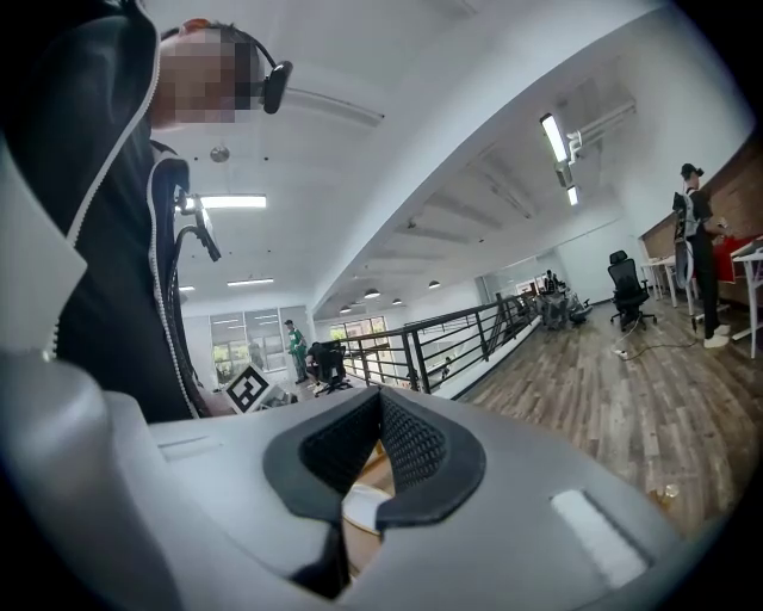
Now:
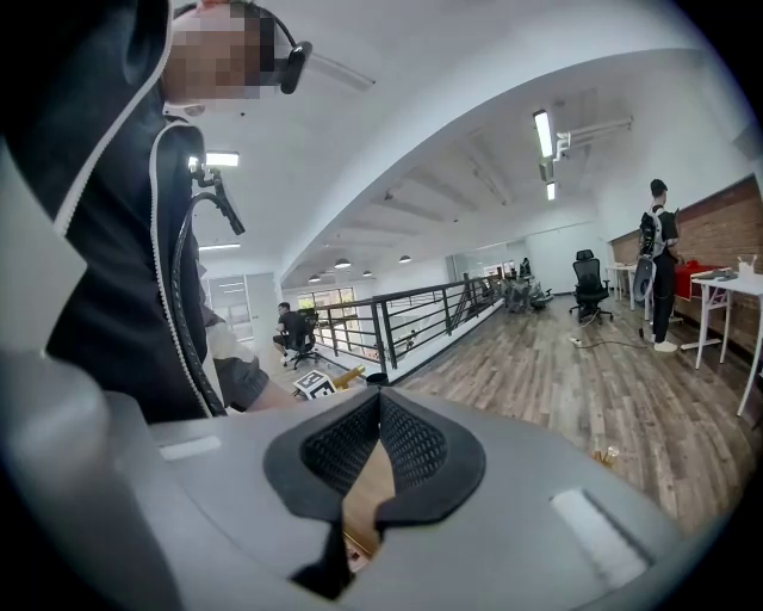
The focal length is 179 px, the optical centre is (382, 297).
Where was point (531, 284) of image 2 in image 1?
[567, 297]
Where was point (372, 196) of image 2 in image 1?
[395, 225]
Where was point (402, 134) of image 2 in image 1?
[417, 162]
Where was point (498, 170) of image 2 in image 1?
[517, 183]
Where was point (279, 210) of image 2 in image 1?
[309, 246]
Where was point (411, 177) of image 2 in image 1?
[432, 203]
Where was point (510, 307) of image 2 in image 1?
[549, 324]
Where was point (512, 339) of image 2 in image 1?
[553, 359]
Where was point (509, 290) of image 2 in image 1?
[546, 306]
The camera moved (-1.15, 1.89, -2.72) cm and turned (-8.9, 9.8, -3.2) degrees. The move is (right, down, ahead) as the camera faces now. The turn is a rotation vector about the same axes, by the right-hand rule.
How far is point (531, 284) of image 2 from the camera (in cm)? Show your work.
In image 1: (567, 297)
Lens distortion: too large to triangulate
Depth by eye ≈ 349.4 cm
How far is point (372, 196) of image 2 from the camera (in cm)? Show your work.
In image 1: (395, 225)
Lens distortion: too large to triangulate
Depth by eye ≈ 185.5 cm
